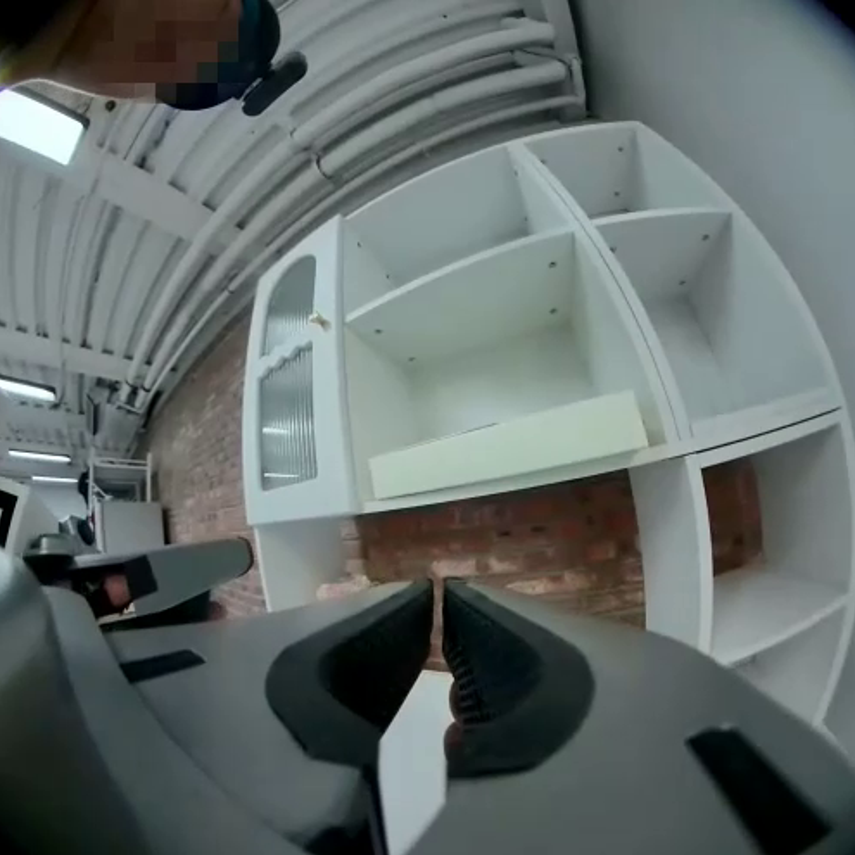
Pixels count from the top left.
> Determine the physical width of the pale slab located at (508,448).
~5.7 centimetres
